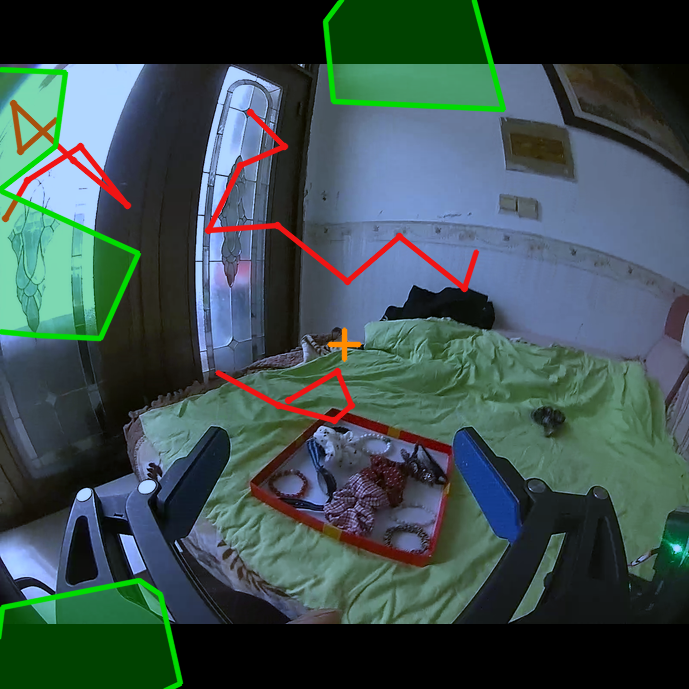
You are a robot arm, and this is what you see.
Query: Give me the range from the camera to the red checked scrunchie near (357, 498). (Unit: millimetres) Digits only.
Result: 322
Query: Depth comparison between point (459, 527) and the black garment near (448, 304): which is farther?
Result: black garment near (448, 304)
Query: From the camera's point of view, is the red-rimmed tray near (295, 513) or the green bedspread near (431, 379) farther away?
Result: green bedspread
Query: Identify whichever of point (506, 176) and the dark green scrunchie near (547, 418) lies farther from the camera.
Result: point (506, 176)
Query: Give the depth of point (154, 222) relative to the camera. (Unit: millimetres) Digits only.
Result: 672
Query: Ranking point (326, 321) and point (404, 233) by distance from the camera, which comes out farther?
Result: point (326, 321)
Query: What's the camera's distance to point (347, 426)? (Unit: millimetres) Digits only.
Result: 531
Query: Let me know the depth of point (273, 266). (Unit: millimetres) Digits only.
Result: 1210
